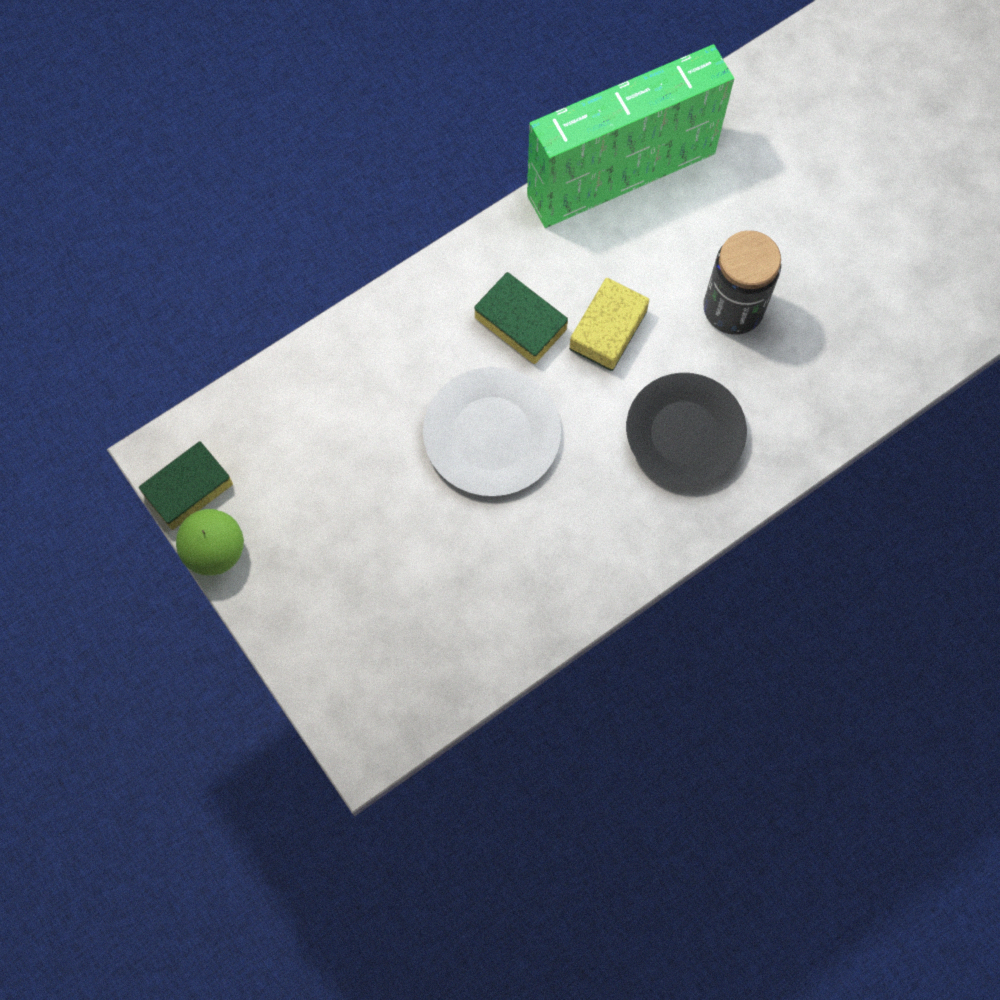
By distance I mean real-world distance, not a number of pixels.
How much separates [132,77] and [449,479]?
162.1 centimetres

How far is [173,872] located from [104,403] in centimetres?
89.5

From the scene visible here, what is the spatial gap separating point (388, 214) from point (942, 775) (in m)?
1.50

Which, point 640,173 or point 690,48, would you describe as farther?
point 690,48

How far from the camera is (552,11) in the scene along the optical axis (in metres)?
3.21

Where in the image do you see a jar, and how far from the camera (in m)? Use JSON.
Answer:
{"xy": [742, 282], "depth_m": 1.899}

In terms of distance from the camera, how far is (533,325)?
200.5 cm

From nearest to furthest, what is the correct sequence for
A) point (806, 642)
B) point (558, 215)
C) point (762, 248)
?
point (762, 248) → point (558, 215) → point (806, 642)

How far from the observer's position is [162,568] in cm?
283.2

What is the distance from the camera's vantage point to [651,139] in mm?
1994

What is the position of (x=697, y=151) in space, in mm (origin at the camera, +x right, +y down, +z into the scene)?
(269, -475, 2089)

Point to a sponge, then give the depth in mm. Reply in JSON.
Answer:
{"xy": [521, 317], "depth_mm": 2009}

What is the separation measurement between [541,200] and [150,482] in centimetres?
63.1

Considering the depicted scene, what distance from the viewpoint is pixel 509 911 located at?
2.64 metres

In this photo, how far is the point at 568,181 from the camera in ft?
6.54

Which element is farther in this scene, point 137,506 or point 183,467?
point 137,506

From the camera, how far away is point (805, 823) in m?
2.69

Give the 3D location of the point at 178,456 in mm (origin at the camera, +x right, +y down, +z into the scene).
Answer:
(-409, -55, 1949)

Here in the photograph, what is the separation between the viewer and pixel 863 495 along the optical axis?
2.88 metres
